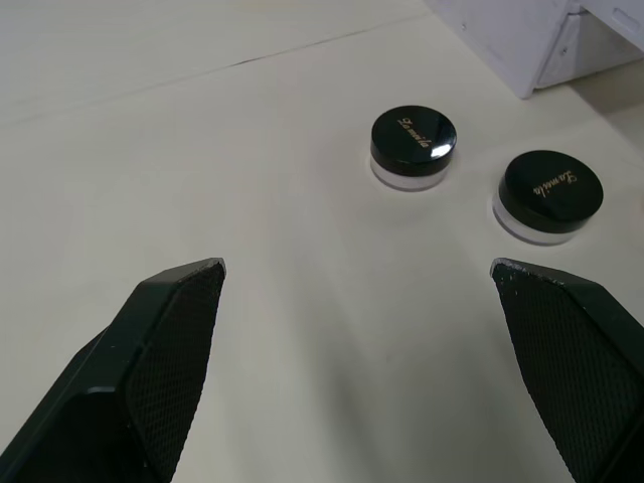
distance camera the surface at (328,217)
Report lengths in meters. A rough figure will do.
0.24 m, roughly.
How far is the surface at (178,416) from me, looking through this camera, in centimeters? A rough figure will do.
7 cm or so.
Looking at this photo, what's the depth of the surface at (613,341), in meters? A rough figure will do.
Maybe 0.06 m.
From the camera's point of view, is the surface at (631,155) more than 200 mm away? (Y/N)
Y.
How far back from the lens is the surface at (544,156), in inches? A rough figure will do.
Maybe 9 in.
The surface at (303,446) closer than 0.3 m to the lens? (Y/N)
Y.
